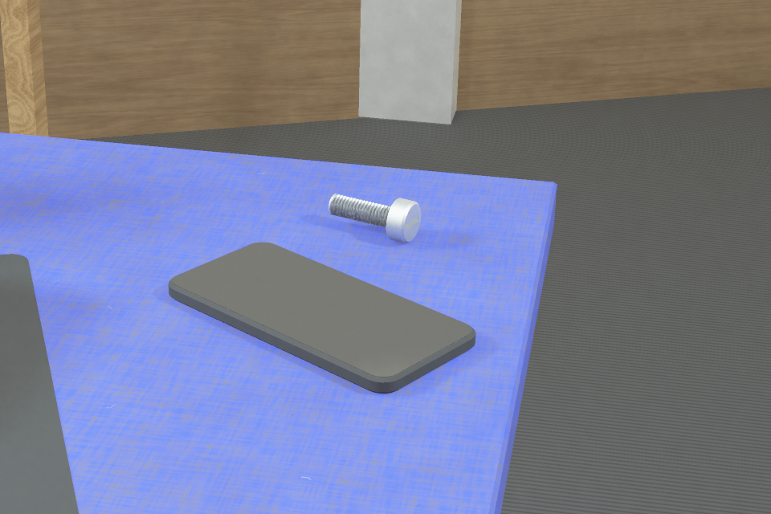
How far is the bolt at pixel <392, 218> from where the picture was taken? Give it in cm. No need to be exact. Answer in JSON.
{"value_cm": 82}

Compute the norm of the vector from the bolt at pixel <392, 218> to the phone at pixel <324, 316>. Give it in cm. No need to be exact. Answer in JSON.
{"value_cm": 10}

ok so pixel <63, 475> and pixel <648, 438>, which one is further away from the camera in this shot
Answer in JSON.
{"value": "pixel <648, 438>"}

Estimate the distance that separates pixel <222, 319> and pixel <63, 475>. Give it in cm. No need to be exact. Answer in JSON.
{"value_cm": 14}

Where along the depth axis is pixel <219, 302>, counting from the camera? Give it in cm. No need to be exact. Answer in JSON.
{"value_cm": 75}

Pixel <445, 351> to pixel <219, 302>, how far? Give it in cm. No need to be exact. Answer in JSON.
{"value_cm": 11}

